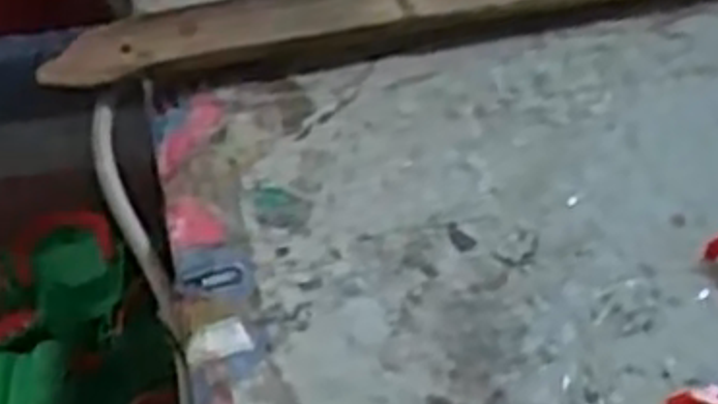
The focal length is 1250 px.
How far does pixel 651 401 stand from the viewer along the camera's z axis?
14.48 inches

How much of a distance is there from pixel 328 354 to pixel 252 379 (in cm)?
2.4

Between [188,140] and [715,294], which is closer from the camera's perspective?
[715,294]

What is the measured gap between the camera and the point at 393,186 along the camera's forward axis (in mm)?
424

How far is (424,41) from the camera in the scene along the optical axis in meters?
0.46

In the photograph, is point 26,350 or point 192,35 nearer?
point 192,35

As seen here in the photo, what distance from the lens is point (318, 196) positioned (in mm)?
423

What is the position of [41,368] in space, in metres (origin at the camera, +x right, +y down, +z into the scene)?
(-0.192, 0.101, 0.773)

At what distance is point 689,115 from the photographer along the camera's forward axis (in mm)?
442

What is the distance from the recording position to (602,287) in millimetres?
395

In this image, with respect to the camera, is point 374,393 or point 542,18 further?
point 542,18

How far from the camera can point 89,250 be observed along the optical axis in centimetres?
92.0

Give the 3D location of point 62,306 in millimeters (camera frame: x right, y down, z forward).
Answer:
(-213, 75, 916)

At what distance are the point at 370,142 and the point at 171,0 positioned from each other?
0.330ft

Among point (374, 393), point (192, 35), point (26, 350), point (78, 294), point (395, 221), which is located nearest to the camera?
point (374, 393)

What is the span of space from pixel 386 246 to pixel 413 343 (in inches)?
1.53

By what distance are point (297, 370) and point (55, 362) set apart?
42.7cm

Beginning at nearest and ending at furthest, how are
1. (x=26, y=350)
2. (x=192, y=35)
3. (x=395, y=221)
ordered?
(x=395, y=221) → (x=192, y=35) → (x=26, y=350)

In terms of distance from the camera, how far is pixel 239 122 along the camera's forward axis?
17.54 inches

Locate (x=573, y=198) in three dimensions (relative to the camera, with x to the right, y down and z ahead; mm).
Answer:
(72, -1, 416)

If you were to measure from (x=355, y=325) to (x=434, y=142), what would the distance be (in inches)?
3.08

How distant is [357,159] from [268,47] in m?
0.06

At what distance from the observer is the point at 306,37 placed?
1.489ft
